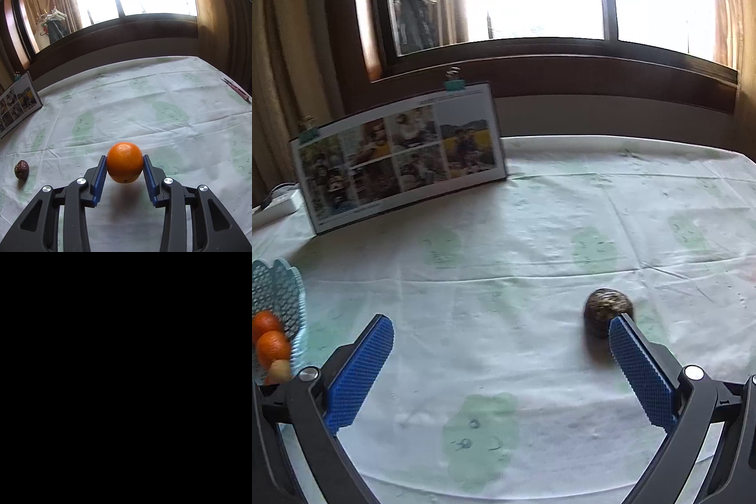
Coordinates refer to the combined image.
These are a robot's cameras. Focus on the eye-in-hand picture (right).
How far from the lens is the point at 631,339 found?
90 mm

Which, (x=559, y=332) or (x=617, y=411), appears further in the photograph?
(x=559, y=332)

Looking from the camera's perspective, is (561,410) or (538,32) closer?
(561,410)

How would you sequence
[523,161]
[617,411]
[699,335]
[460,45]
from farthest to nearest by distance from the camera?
[460,45], [523,161], [699,335], [617,411]

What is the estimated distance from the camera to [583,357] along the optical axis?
173 millimetres

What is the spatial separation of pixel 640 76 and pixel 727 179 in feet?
1.403

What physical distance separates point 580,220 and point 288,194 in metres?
0.506

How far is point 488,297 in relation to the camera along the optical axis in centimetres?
22.2

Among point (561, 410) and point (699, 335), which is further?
point (699, 335)

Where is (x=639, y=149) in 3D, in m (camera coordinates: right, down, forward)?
(0.243, -0.181, 0.416)

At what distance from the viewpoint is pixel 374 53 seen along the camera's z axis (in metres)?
0.578

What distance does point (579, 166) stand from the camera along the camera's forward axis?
1.262 ft

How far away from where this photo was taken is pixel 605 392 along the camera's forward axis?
0.150m

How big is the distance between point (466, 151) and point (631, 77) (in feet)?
1.919

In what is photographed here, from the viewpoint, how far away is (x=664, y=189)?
0.327 meters

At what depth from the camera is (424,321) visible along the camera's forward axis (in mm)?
207

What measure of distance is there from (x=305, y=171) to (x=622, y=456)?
0.444m

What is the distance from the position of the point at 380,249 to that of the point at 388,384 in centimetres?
16.4

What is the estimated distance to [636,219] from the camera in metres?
0.283

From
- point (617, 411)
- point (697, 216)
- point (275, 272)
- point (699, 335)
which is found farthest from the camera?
point (697, 216)

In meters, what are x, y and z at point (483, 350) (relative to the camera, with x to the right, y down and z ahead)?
(-0.014, 0.070, 0.184)

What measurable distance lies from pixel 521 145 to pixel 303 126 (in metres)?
0.639

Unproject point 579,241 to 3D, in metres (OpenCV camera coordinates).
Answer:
(0.075, -0.010, 0.263)
